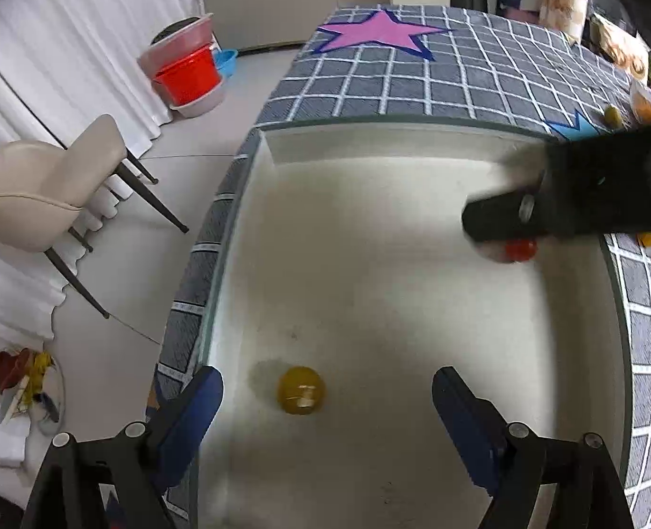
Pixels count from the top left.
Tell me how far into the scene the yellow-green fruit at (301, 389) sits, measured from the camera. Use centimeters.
12 cm

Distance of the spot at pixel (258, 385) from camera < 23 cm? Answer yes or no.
yes

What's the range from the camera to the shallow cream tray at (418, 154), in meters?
0.19 m

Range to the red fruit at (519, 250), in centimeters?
13 cm

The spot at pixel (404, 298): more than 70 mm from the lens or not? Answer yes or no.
yes

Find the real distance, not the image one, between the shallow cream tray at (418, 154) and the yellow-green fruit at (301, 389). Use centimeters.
17 cm

